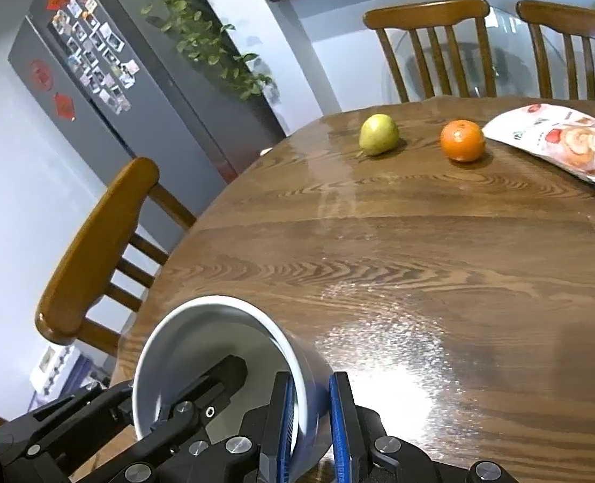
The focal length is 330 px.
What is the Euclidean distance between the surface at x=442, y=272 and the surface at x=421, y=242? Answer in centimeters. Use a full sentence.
The distance from the surface at x=442, y=272 to the surface at x=421, y=242 is 4.8 cm.
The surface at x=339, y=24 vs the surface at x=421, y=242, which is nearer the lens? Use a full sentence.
For the surface at x=339, y=24 versus the surface at x=421, y=242, closer to the camera is the surface at x=421, y=242.
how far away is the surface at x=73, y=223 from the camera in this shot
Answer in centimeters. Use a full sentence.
Measured from the camera, the surface at x=73, y=223 is 148.8 cm away.
